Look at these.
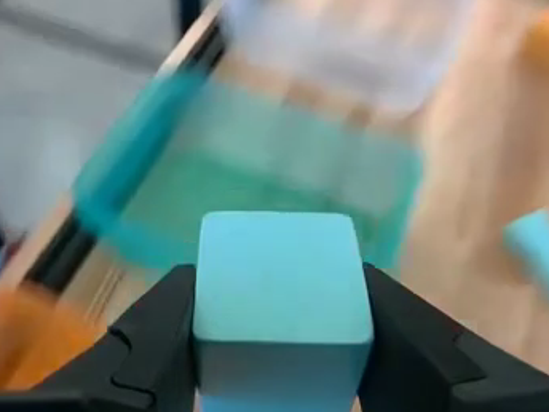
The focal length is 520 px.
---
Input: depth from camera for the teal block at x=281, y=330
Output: 0.086 m.
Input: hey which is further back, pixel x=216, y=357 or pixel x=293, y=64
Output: Pixel x=293, y=64.
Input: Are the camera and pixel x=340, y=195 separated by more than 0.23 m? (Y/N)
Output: Y.
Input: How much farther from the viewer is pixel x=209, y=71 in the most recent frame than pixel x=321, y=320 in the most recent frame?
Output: 0.355 m.
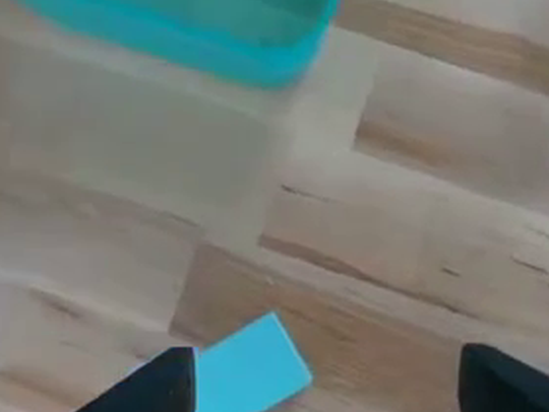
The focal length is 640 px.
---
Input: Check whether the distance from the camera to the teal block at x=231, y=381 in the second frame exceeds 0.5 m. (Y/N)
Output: N.
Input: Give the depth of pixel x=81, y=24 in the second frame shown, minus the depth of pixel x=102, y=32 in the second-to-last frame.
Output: -1.523 m.
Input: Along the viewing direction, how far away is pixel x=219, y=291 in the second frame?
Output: 0.250 m.
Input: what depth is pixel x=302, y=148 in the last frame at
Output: 0.255 m.
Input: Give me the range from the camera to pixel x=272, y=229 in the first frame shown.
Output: 0.101 m.
